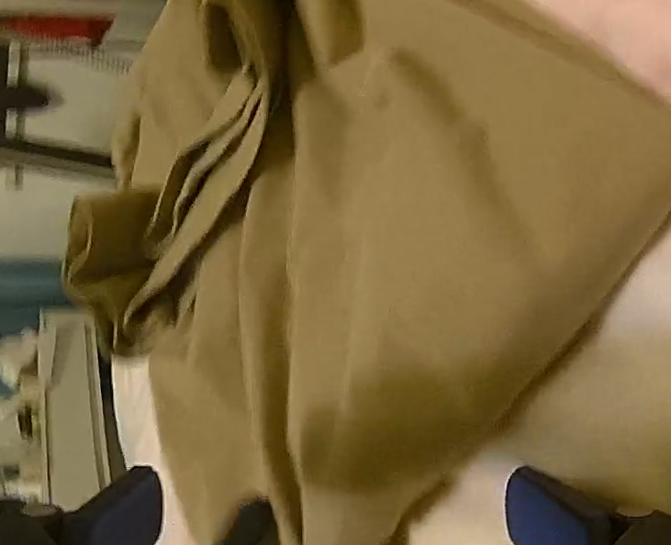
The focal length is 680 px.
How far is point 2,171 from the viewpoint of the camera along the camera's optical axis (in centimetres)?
174.2

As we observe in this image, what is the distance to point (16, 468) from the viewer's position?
1.619m

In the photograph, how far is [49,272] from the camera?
1.912 meters

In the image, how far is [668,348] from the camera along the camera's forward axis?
0.119m

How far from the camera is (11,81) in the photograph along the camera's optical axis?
1.565 meters

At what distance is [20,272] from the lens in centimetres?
186.8

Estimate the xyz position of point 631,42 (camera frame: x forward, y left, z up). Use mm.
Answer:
(128, -61, 49)

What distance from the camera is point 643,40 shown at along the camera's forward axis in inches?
4.92

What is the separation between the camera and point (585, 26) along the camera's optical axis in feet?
0.460

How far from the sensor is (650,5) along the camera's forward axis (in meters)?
0.123

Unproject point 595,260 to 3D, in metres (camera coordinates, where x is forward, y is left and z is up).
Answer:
(0.128, -0.051, 0.003)

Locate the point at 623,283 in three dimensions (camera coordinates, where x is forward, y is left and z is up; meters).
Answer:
(0.130, -0.059, -0.001)
